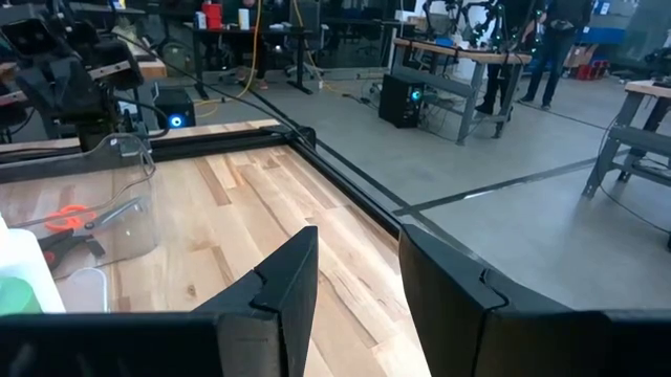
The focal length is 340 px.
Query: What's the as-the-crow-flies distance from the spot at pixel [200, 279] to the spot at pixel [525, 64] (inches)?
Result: Estimated: 145.0in.
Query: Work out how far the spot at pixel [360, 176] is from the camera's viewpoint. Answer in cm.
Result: About 261.2cm.
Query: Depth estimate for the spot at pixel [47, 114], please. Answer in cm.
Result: It's roughly 38.6cm from the lens.
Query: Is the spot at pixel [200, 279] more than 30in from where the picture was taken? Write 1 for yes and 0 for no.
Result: 0
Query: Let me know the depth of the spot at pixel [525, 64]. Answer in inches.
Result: 127.1in from the camera.
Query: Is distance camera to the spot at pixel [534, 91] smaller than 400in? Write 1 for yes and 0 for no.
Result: 1
